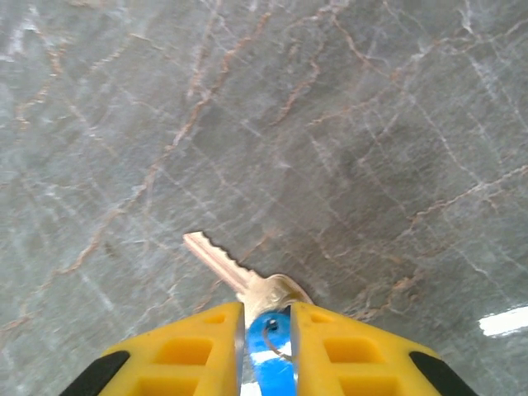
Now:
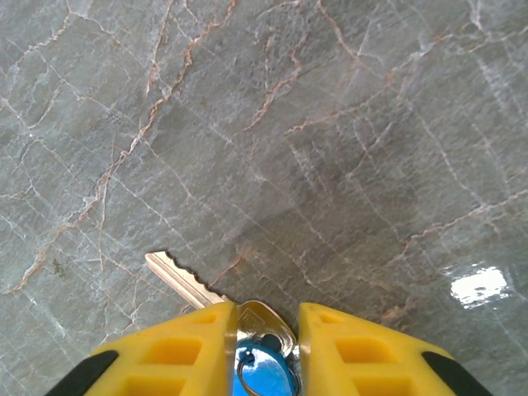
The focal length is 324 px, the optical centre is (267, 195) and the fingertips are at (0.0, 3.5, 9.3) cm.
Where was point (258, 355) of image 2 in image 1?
[281, 323]
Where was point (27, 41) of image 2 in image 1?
[94, 59]
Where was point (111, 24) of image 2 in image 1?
[162, 42]
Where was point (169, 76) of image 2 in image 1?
[208, 82]
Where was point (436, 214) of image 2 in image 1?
[439, 193]
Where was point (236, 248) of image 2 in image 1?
[263, 228]
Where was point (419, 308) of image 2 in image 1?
[426, 278]
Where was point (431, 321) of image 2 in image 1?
[438, 291]
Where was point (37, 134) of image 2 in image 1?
[97, 134]
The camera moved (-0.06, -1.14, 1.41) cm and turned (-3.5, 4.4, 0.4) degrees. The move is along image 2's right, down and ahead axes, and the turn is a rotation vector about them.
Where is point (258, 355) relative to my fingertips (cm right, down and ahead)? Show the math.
Same point in image 1: (281, 323)
Lens distortion: small
Corrected for the turn = (281, 323) rotated by (3.5, -4.4, -0.4) degrees = (257, 301)
Shift in y = 301 − 355 = -54 px
Pixels from centre = 301 − 195 = 106 px
Depth = (focal length × move down − pixels from centre × move ahead) ÷ shift = (324 × (-1.14) − 106 × 1.41) ÷ (-54) = (-369.36 − 149.46) ÷ (-54) = -518.82 ÷ (-54) = 9.6 cm
Right of the camera = (x − centre x) × depth ÷ focal length = (258 − 267) × 9.6 ÷ 324 = -0.3 cm
Down from the camera = (y − centre y) × depth ÷ focal length = (355 − 195) × 9.6 ÷ 324 = 4.7 cm
Offset = (right, down, depth) − fingertips = (-0.3, 4.7, 9.6) − (0.0, 3.5, 9.3) = (-0.3, 1.2, 0.3) cm
Between the fingers? maybe
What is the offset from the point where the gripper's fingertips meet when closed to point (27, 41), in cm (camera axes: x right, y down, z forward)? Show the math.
Same point in image 1: (94, 59)
Lens distortion: small
Corrected for the turn = (94, 59) rotated by (3.5, -4.4, -0.4) degrees = (54, 29)
Shift in x = 54 − 27 = 27 px
Pixels from centre = 54 − 267 = -213 px
Depth = (focal length × move right − pixels from centre × move ahead) ÷ shift = (324 × (-0.06) − (-213) × 1.41) ÷ 27 = (-19.44 − (-300.33)) ÷ 27 = 280.89 ÷ 27 = 10.4 cm
Right of the camera = (x − centre x) × depth ÷ focal length = (27 − 267) × 10.4 ÷ 324 = -7.7 cm
Down from the camera = (y − centre y) × depth ÷ focal length = (41 − 195) × 10.4 ÷ 324 = -4.9 cm
Offset = (right, down, depth) − fingertips = (-7.7, -4.9, 10.4) − (0.0, 3.5, 9.3) = (-7.7, -8.4, 1.1) cm
Between the fingers? no
